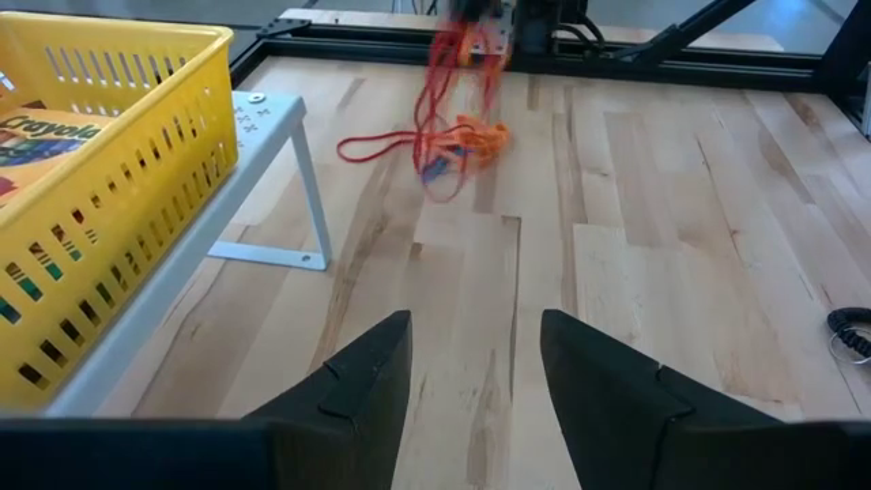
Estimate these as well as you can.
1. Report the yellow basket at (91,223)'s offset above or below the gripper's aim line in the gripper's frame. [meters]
up by 0.019 meters
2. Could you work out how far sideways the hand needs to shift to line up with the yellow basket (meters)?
left by 0.111 meters
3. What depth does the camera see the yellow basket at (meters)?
0.126 meters
